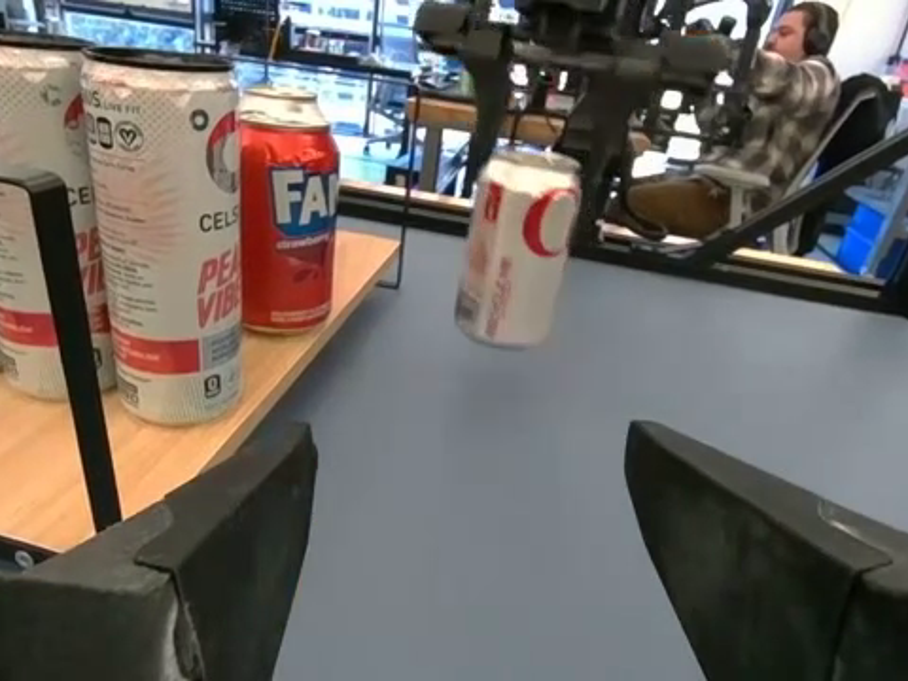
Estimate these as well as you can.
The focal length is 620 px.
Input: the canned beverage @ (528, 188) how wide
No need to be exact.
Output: 6cm
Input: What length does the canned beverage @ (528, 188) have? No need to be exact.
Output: 12cm
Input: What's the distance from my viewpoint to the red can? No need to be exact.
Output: 32cm
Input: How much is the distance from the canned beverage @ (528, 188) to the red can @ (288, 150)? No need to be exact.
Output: 14cm
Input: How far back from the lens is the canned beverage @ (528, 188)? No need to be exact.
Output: 35cm
